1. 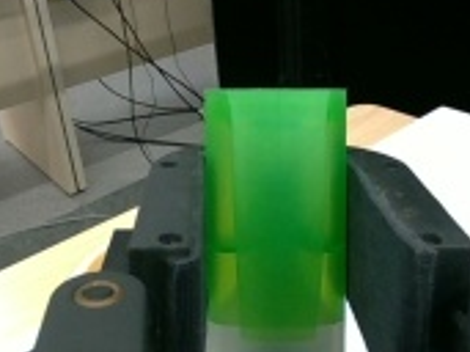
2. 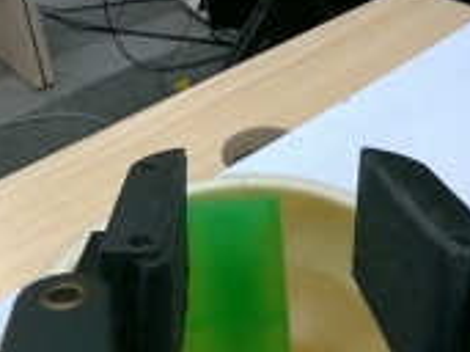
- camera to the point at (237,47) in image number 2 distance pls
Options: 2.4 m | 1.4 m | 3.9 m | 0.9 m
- 1.4 m
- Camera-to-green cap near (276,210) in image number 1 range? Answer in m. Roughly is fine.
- 0.1 m
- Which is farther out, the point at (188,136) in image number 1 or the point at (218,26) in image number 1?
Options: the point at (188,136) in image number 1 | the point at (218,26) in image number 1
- the point at (188,136) in image number 1
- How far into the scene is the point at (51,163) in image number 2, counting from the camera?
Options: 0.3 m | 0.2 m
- 0.3 m
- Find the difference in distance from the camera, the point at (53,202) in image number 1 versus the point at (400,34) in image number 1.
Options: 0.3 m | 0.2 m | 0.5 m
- 0.5 m
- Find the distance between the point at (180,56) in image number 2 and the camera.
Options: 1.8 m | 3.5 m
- 1.8 m
